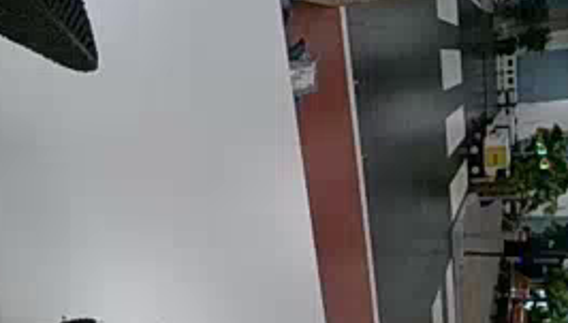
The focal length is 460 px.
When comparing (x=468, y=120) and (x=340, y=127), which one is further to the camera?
(x=468, y=120)

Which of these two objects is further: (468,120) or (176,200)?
(468,120)

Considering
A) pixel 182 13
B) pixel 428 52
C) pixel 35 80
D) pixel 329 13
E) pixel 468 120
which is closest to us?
pixel 35 80

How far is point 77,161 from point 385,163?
12.506 ft

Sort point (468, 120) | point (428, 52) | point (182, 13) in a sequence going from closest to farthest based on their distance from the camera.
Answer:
point (182, 13), point (428, 52), point (468, 120)

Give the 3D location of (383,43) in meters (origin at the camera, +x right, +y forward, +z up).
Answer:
(0.864, 4.100, 1.016)

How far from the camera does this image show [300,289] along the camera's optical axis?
564 millimetres

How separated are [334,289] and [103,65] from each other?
298.3 cm

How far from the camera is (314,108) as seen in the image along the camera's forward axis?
2.97 metres

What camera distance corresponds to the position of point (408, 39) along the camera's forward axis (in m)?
4.92

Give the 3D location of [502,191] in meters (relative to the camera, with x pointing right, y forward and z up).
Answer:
(4.011, 8.427, -0.555)

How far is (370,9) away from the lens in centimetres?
386.6

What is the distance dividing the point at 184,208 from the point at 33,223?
0.446 ft

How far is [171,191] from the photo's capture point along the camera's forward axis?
38.7 cm

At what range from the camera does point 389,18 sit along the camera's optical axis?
4317 millimetres

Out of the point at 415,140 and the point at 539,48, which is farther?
the point at 539,48

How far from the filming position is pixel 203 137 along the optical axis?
0.42m

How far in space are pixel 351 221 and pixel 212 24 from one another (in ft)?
9.76

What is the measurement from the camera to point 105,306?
0.32m

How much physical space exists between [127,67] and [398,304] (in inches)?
162.32

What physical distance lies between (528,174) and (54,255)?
9396 millimetres

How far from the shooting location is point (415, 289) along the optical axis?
4.60 m

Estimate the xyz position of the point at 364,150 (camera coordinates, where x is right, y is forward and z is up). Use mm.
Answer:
(603, 3505, 76)
